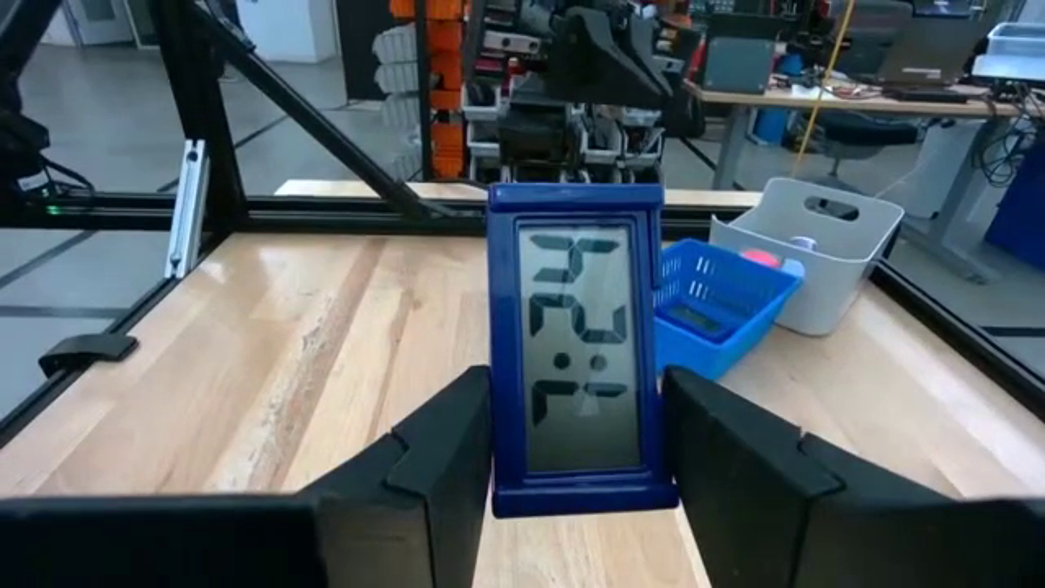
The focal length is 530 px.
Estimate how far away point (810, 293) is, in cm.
45.3
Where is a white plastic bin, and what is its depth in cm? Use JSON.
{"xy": [781, 219], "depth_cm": 63.6}
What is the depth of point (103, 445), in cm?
33.3
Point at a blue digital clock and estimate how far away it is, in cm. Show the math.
Position in the image: (572, 231)
Opposite edges: (577, 185), (585, 511)
Size in the image = sqrt((585 - 577)**2 + (511 - 185)**2) = 326 px
Real size ~ 6.0 cm
Distance from the camera = focal length * real size / size in the image = 530 * 6.0 / 326 = 9.8 cm
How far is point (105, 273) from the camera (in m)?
2.128
